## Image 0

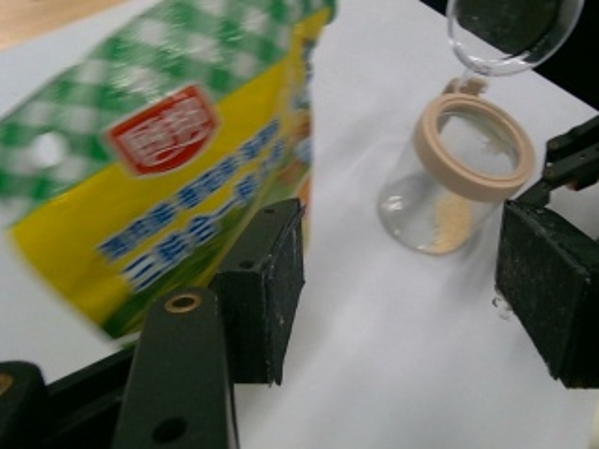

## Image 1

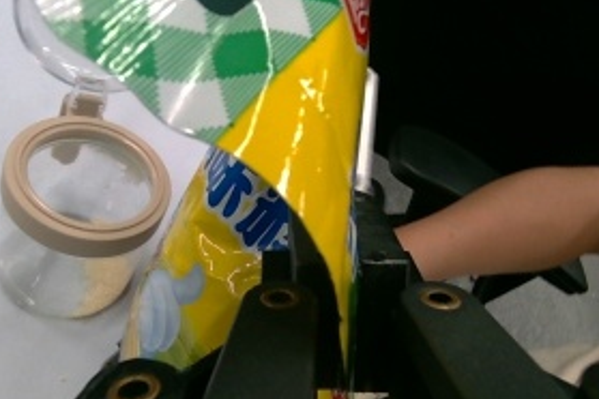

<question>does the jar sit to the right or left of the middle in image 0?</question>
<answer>Right.</answer>
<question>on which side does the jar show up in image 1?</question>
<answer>Left.</answer>
